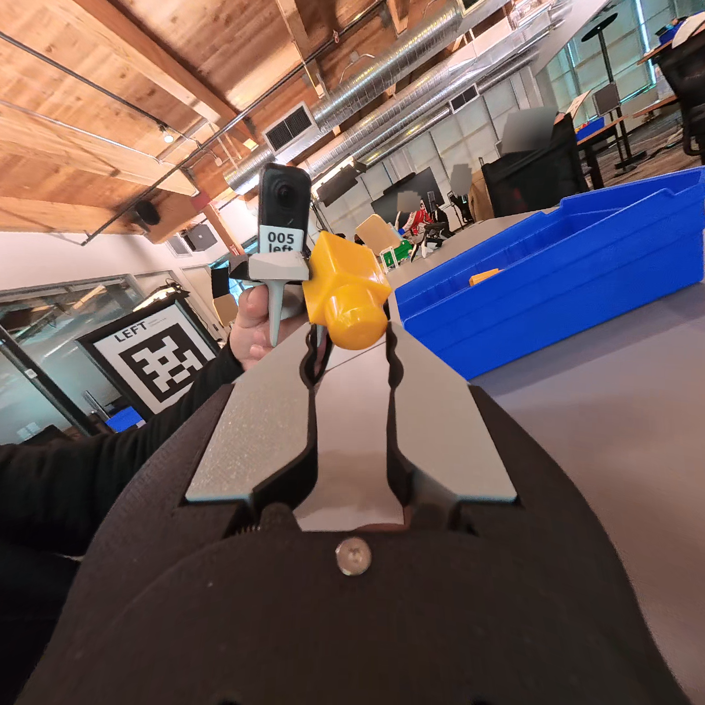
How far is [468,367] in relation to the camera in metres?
0.331

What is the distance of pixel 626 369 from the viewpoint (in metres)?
0.239

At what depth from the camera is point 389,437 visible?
7.6 cm

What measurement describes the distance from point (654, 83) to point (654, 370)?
755.3cm

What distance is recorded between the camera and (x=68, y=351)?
3.616 metres

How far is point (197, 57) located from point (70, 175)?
1.955 m

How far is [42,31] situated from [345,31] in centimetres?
273.3

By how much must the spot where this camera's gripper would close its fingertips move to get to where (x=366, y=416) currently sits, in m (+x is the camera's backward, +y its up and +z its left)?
(-0.241, -0.099, -0.019)

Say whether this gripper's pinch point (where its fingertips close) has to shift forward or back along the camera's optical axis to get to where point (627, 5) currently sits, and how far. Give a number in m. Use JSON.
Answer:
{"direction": "forward", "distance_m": 4.514}

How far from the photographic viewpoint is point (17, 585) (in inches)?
10.73

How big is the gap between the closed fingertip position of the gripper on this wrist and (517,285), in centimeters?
21.6

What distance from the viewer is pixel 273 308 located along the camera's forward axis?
7.24 inches

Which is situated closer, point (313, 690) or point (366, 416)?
point (313, 690)

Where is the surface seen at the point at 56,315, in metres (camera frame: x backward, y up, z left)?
(-3.685, 0.464, 3.690)

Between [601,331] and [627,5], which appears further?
[627,5]

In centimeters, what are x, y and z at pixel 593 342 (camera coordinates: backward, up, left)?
(-28.7, 0.9, -23.4)

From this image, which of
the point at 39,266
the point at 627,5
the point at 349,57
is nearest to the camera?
the point at 39,266

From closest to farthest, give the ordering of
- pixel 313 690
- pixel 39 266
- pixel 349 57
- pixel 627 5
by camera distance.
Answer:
1. pixel 313 690
2. pixel 39 266
3. pixel 349 57
4. pixel 627 5

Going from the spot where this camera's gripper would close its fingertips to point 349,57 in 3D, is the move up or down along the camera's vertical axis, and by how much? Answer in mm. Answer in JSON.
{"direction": "up", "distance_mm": 3855}

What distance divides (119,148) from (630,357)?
16.362 feet

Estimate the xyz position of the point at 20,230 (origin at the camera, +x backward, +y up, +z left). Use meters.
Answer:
(-3.336, 1.373, 3.746)

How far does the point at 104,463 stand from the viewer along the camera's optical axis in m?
0.369

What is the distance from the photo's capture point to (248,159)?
4.138 m

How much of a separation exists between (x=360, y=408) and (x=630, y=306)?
32.0 cm

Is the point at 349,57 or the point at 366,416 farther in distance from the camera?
the point at 349,57

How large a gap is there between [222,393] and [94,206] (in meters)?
5.758

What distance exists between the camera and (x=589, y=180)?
3807mm
